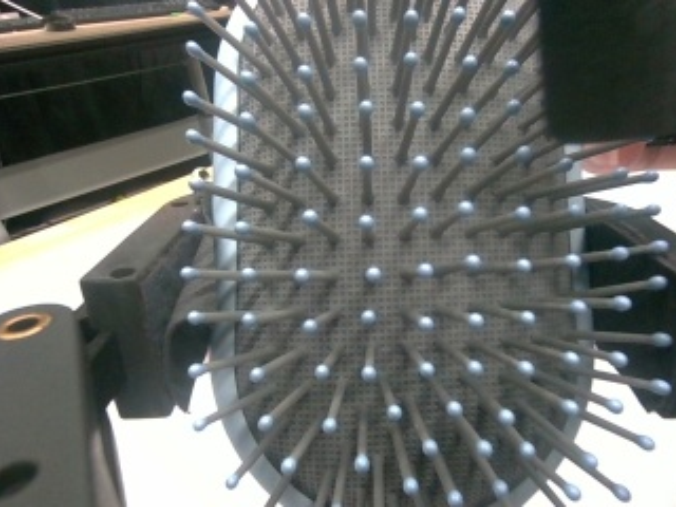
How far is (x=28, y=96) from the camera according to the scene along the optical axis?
1.479 metres

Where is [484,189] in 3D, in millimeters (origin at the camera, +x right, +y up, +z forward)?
(28, 12, 86)

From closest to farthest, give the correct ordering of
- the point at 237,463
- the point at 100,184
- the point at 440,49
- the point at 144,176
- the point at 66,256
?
the point at 440,49 < the point at 237,463 < the point at 66,256 < the point at 100,184 < the point at 144,176

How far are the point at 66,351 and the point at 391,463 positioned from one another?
0.058 metres

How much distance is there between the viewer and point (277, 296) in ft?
0.290

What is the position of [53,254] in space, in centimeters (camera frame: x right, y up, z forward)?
(-23.0, -0.1, 39.3)

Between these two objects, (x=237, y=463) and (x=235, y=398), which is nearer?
(x=235, y=398)

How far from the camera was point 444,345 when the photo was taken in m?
0.083

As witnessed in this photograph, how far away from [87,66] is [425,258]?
1.805 metres

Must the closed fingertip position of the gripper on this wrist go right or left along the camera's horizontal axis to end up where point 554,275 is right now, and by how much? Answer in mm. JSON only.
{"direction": "right", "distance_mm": 28}

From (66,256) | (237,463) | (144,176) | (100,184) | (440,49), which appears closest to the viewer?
(440,49)

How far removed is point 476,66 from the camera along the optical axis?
82 millimetres

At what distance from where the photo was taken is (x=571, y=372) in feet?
0.260

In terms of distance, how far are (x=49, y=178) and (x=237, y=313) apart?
1742 millimetres

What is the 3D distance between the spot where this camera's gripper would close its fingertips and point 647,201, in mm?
357

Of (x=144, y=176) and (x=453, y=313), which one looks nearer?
(x=453, y=313)

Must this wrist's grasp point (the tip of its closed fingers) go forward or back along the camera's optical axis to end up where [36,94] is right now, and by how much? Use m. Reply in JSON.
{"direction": "forward", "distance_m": 1.387}

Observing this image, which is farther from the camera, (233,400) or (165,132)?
(165,132)

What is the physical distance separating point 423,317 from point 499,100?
0.145 feet

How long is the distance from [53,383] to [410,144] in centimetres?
6.7

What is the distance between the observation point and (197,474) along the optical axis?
20.6 cm

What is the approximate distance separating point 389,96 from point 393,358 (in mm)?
49

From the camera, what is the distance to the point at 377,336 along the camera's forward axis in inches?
3.39

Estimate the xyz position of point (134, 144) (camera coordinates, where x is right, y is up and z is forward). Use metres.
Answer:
(-0.721, 0.388, 1.696)

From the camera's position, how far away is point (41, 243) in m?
0.424

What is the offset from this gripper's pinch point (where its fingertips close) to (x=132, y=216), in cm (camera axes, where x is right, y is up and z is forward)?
(-20.4, 3.0, 33.7)

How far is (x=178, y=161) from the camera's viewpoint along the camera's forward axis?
5.964ft
